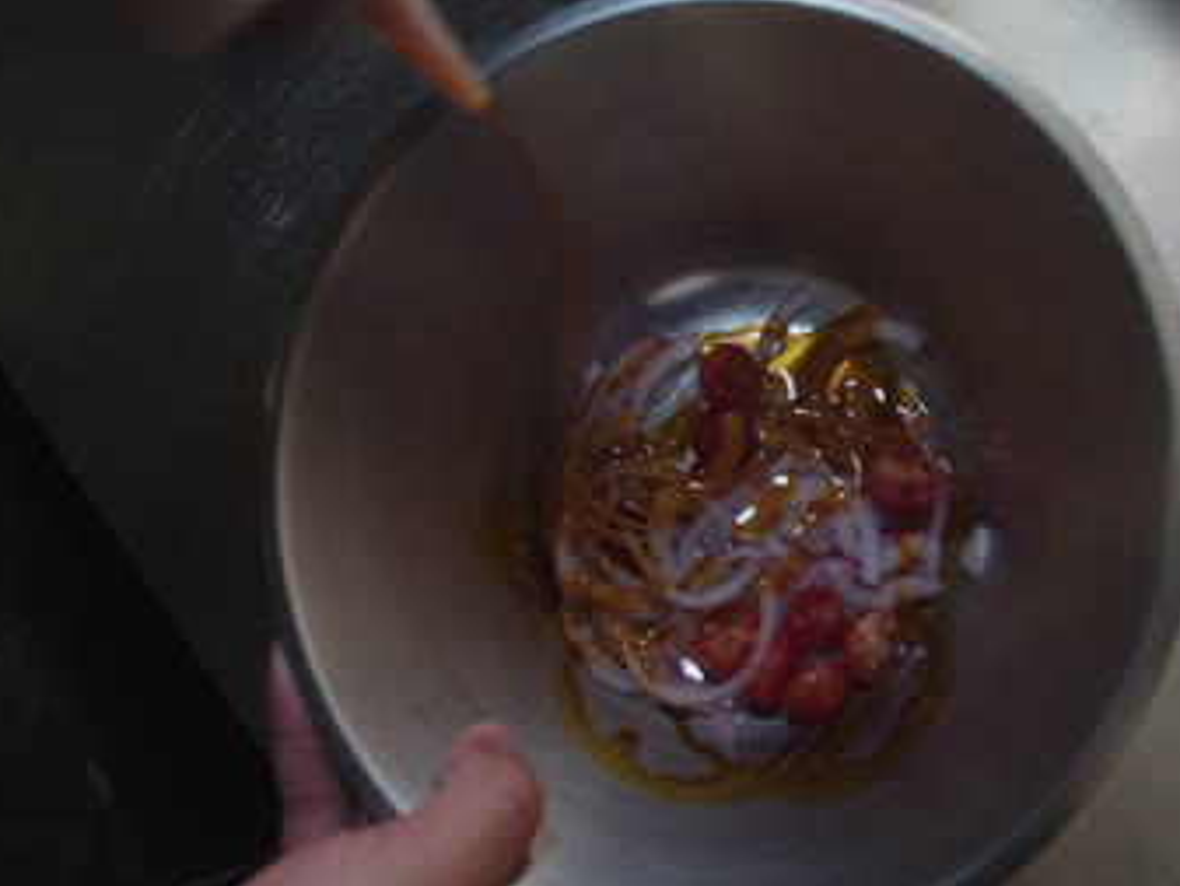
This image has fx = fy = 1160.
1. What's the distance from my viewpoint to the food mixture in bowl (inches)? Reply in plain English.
It's 13.5 in away.
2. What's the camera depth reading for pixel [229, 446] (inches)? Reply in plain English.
The depth is 12.8 in.
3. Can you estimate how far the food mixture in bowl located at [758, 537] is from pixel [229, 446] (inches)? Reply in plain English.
About 6.0 in apart.
